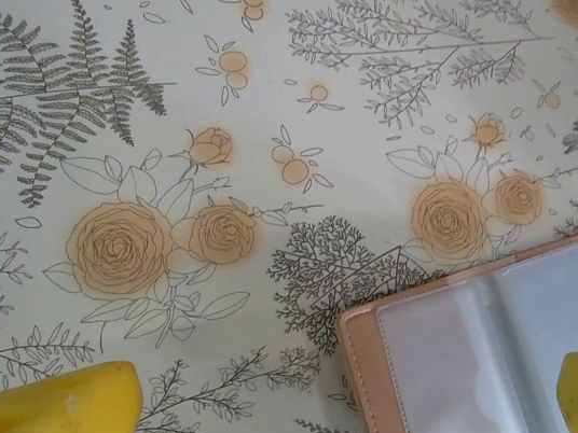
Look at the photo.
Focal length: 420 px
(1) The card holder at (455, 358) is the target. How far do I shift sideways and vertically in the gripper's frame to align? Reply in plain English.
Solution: The in-plane displacement from the gripper axis to the card holder at (455, 358) amounts to 5.0 centimeters to the right and 6.5 centimeters down.
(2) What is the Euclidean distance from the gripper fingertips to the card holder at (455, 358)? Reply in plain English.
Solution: Distance from the claw tips to the card holder at (455, 358) is estimated at 11.1 centimeters.
